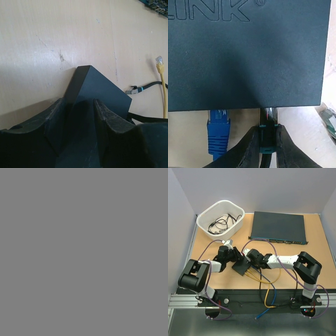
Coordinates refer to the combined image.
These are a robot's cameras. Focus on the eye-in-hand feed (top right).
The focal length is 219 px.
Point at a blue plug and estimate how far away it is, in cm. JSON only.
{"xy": [219, 128], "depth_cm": 12.7}
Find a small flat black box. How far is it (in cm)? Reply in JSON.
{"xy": [209, 40], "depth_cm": 10.0}
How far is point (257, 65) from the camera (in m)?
0.11
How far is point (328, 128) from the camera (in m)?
0.16
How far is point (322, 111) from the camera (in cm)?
15.5
